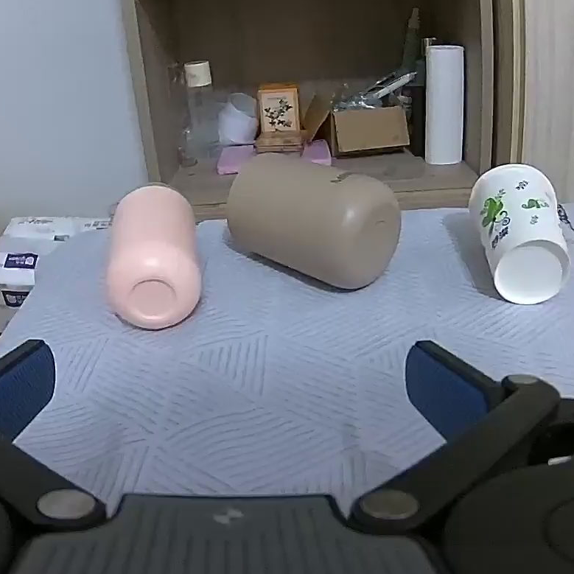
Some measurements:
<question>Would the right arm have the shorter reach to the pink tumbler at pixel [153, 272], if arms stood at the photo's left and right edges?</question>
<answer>No</answer>
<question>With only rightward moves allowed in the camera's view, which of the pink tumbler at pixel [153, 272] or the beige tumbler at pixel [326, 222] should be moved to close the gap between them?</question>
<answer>The pink tumbler</answer>
